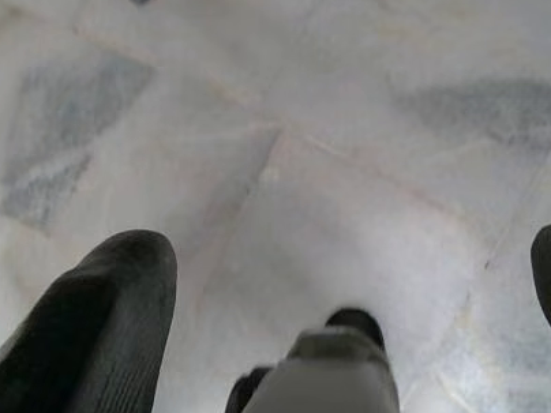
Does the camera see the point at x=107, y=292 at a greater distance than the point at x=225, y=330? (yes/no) no
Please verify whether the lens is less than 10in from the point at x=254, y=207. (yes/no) no
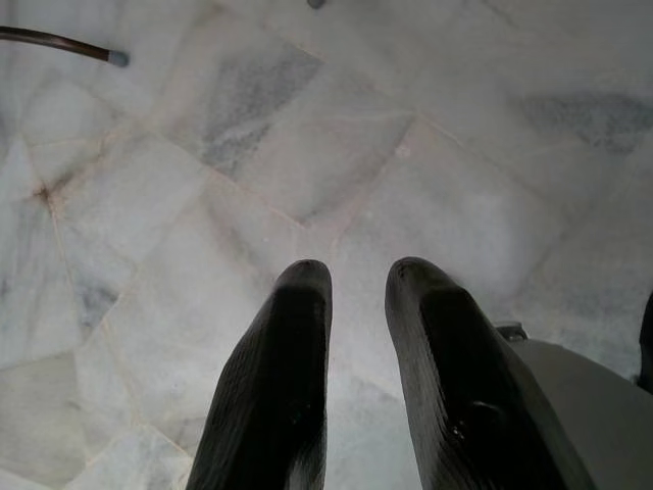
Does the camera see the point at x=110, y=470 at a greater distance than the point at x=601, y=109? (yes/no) yes
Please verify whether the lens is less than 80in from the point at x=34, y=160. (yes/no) yes
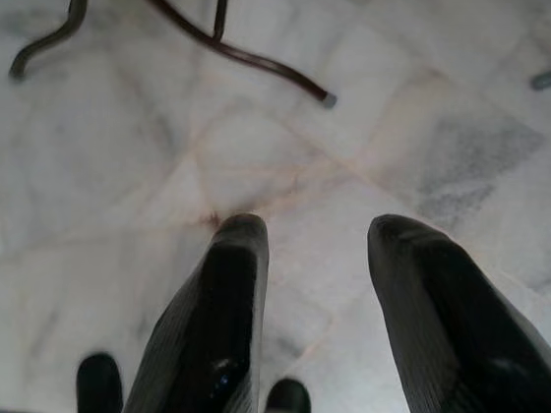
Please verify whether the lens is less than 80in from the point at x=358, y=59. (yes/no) yes
